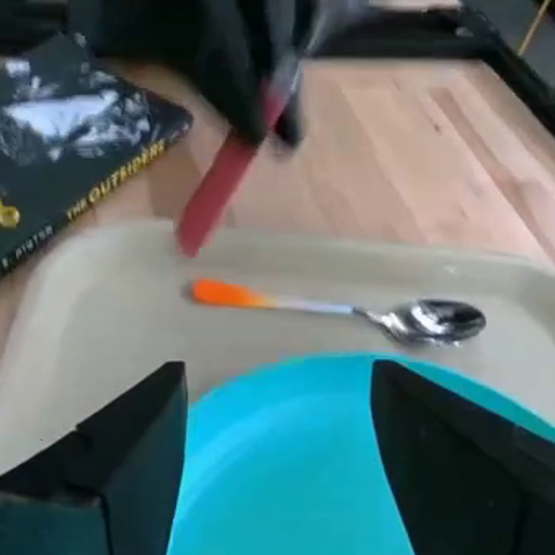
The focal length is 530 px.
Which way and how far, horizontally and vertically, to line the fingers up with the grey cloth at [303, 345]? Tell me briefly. I don't see a grey cloth.
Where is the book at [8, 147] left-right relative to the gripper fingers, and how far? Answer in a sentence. In the left-right direction, the book at [8, 147] is displaced from the claw by 16.6 centimetres left.
